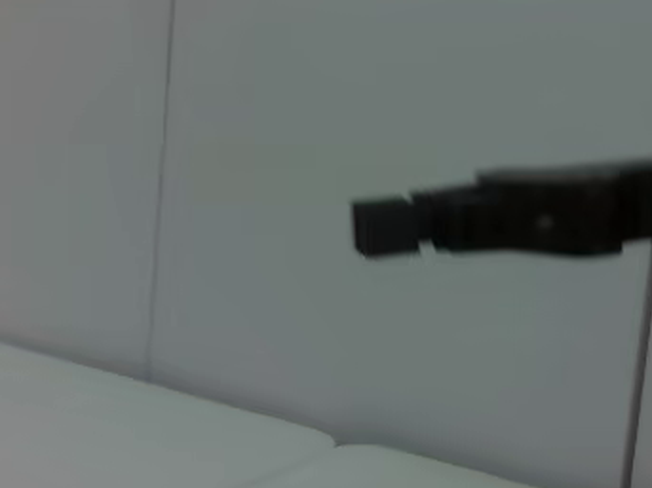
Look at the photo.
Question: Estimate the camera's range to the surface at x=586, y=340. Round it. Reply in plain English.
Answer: I'd estimate 76 cm.

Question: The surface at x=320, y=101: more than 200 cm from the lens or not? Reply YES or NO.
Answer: NO.

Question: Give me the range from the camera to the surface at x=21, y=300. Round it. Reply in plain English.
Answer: Its depth is about 101 cm.

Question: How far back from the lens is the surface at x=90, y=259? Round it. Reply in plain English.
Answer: 97 cm or so.

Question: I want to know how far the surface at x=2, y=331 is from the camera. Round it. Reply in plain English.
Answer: The camera is 103 cm from the surface at x=2, y=331.

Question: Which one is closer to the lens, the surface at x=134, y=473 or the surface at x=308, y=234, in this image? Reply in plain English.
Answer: Pretty sure it's the surface at x=134, y=473.

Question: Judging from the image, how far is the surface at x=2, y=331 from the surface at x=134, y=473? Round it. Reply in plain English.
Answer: Around 36 cm, point to point.

